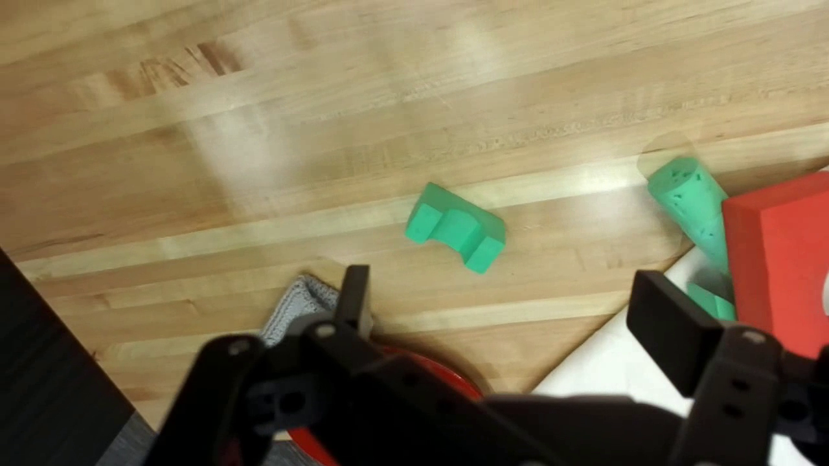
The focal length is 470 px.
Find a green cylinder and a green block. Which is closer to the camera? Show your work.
Green cylinder: pixel (683, 188), depth ≈ 33.2 cm
Green block: pixel (447, 221), depth ≈ 39.0 cm
Comparison: 33.2 < 39.0
Closer: green cylinder
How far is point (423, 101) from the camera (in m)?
0.36
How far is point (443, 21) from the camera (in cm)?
33.1
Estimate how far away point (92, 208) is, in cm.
46.8
